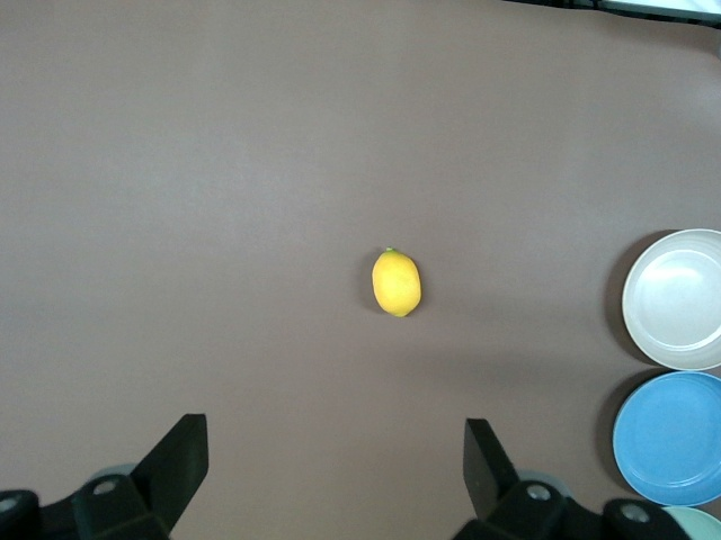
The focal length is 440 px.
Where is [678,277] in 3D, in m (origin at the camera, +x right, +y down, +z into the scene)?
(0.439, 0.003, 0.603)

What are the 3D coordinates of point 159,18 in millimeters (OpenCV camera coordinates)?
(-281, -353, 595)

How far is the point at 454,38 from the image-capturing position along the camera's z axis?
0.595 m

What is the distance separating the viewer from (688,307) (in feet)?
1.988

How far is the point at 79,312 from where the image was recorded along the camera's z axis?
24.64 inches

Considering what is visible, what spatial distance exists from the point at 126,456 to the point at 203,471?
2.013ft

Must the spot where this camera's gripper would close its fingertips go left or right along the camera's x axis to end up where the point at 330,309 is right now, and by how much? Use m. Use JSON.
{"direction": "left", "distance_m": 0.037}

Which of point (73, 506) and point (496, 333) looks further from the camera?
point (496, 333)

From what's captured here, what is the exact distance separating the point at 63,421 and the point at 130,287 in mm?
226

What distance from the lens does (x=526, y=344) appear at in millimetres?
627

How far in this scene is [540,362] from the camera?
2.061 feet

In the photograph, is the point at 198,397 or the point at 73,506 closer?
the point at 73,506

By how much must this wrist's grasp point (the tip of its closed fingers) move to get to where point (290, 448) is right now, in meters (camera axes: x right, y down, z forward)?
(-0.098, 0.193, 0.476)

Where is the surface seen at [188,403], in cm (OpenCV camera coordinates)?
(-25.6, 18.8, 63.6)

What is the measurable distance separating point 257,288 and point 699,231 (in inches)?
24.06

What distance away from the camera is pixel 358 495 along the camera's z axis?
2.115 feet

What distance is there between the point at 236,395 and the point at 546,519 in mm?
598

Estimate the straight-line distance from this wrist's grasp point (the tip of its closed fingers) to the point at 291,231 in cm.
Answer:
47.8

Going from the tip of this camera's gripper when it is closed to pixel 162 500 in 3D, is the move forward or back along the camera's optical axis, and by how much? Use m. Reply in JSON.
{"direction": "back", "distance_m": 0.047}

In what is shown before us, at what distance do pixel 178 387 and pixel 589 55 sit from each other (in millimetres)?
747

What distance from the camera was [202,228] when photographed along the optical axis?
616 mm

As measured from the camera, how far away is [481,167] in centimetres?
60.8

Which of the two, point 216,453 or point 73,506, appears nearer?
point 73,506

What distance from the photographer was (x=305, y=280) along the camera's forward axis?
0.622 meters

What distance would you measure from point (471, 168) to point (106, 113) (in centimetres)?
51.5
